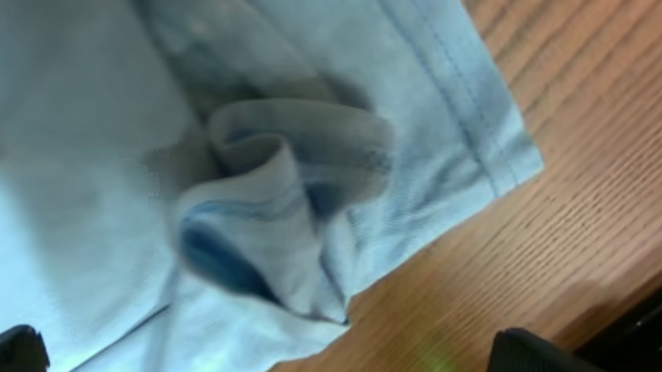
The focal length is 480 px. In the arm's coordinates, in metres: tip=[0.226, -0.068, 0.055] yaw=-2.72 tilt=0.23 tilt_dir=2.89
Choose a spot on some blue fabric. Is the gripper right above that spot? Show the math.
Blue fabric: at (158, 116)
Going straight down, the gripper lands at: (236, 211)
Error right in the picture ~ -0.020 m
Error up in the picture ~ 0.023 m
Picture right, in the arm's axes = (cos(yaw), sin(yaw)) = (cos(-2.72), sin(-2.72)) = (-0.912, -0.409)
Picture up, in the arm's axes = (-sin(yaw), cos(yaw)) = (0.409, -0.912)
Move = error right * picture right + error up * picture up = -0.020 * (-0.912, -0.409) + 0.023 * (0.409, -0.912) = (0.028, -0.013) m
New position = tip + move = (0.226, -0.068) + (0.028, -0.013) = (0.254, -0.081) m
Length of the move = sqrt(0.028**2 + (-0.013)**2) = 0.031 m
Lined up (within 0.02 m)? 0.031 >= 0.02, so no
